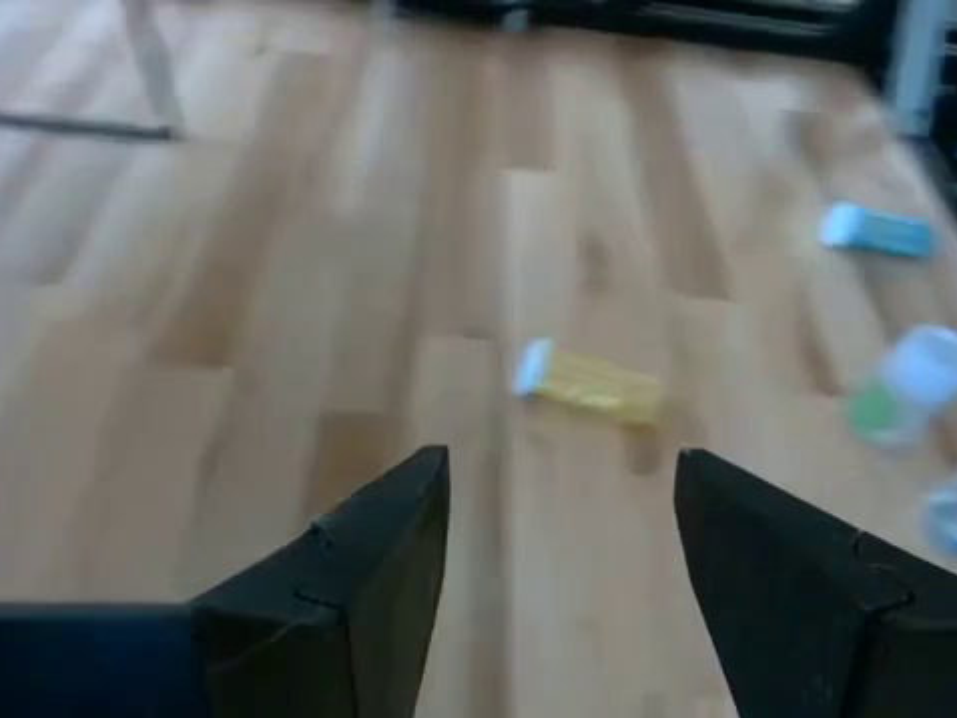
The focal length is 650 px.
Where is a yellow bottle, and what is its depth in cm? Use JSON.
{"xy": [586, 382], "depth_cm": 32.6}
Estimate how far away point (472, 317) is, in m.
0.341
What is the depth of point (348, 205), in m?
0.381
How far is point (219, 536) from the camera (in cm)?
25.7
